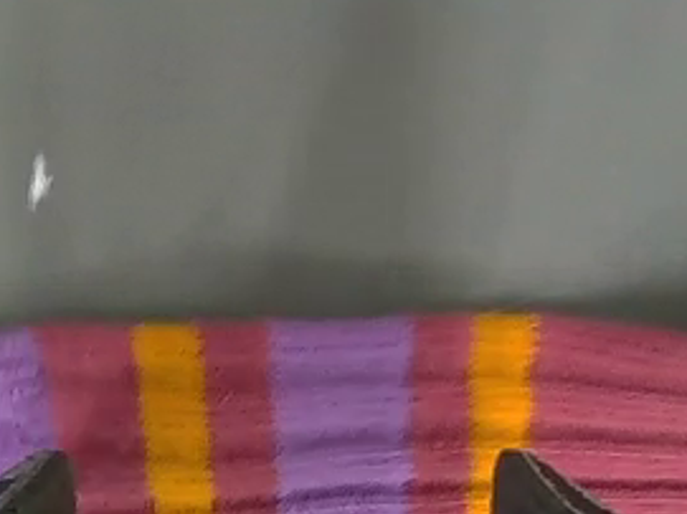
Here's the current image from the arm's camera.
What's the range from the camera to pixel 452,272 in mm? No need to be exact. 154 millimeters
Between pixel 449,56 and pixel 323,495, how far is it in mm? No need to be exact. 71 millimeters
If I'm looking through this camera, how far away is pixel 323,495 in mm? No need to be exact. 159 millimeters
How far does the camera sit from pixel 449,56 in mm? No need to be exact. 143 millimeters
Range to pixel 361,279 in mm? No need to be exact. 152 millimeters
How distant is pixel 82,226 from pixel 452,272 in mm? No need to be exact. 56 millimeters
